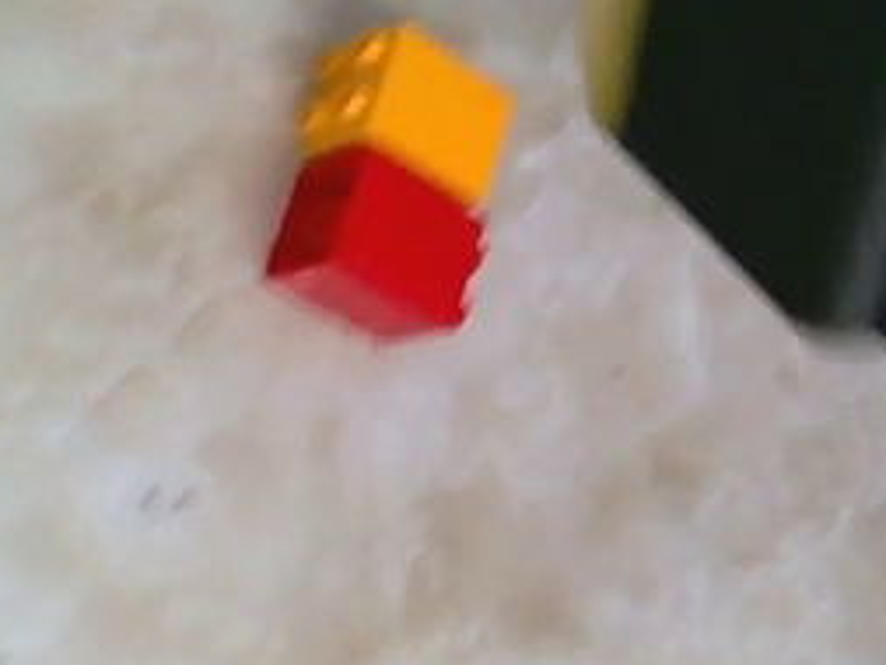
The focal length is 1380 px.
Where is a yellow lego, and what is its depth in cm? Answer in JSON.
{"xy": [400, 96], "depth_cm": 33.3}
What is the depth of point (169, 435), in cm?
31.6
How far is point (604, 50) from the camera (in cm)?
15.3
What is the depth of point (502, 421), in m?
0.384
